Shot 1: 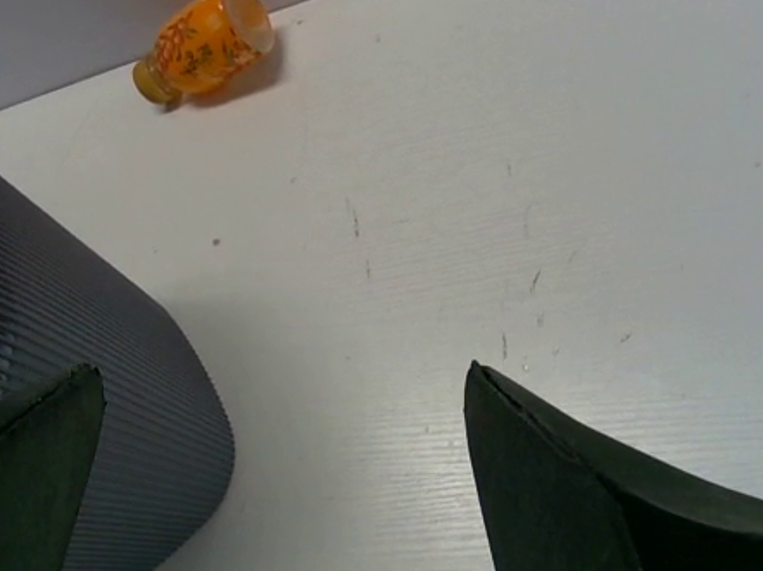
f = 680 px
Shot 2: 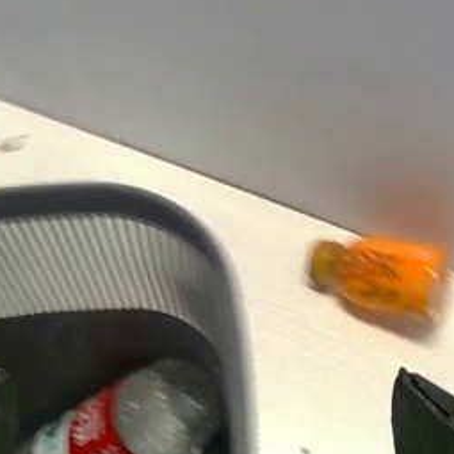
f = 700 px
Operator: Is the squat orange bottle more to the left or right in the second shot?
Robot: right
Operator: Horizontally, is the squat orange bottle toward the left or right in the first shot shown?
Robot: left
